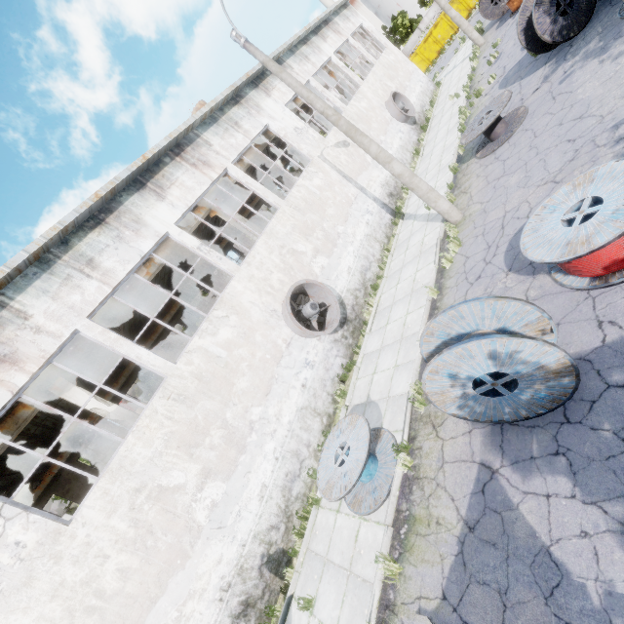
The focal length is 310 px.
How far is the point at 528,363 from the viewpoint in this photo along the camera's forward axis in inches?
171

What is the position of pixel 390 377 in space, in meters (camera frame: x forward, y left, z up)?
(9.19, -2.31, -1.94)

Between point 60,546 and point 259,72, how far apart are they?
19696 millimetres

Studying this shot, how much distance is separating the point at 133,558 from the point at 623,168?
12.3m

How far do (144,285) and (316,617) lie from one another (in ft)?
38.5

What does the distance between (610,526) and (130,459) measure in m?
9.08

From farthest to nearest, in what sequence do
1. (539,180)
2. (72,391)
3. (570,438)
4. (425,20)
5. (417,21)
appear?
(417,21), (425,20), (72,391), (539,180), (570,438)

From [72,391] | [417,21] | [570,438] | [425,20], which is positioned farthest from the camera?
[417,21]

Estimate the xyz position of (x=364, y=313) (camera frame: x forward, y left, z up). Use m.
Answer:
(12.88, -2.15, -0.06)

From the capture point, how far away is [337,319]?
456 inches

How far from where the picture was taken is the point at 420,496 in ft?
20.0

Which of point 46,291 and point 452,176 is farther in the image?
point 452,176

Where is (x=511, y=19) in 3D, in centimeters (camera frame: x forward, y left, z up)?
(1877, -1199, 1756)

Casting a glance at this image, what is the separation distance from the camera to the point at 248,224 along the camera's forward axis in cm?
1573

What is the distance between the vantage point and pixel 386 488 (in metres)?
6.90

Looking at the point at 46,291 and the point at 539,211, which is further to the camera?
the point at 46,291

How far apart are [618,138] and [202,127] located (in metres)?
13.3

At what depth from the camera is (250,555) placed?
8.16m

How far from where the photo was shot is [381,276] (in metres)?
13.8

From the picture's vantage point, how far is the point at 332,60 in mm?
20375

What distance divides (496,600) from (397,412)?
4.07 meters

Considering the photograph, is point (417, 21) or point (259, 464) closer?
point (259, 464)

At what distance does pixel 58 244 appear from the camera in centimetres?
880
